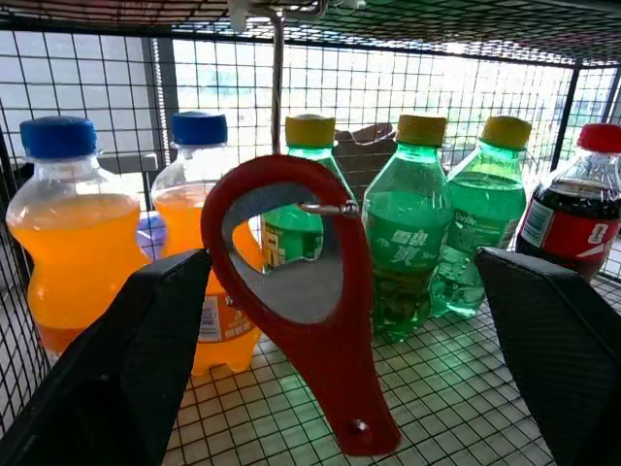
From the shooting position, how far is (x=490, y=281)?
0.308 ft

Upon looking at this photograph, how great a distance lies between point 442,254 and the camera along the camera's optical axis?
29.5cm

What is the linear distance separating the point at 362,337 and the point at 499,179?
213mm

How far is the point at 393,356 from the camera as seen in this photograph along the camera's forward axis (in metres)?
0.274

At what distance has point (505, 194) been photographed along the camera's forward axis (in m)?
0.267

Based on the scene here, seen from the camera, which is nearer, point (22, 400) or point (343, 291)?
point (343, 291)

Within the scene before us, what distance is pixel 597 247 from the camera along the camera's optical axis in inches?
10.84

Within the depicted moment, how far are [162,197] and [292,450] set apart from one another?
0.486ft

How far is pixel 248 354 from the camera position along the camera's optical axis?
0.796 feet

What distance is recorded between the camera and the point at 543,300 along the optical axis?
73 mm

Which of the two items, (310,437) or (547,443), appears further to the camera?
(310,437)

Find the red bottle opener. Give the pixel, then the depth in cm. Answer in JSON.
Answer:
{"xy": [333, 373], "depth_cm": 10.6}

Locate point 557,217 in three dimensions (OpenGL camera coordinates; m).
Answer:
(0.180, 0.011, -0.281)

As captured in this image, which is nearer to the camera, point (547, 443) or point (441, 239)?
point (547, 443)

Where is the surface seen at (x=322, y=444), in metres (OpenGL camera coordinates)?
(0.005, -0.113, -0.203)

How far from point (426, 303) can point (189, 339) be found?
0.772 feet

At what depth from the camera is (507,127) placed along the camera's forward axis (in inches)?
10.18

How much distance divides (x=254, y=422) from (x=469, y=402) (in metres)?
0.130
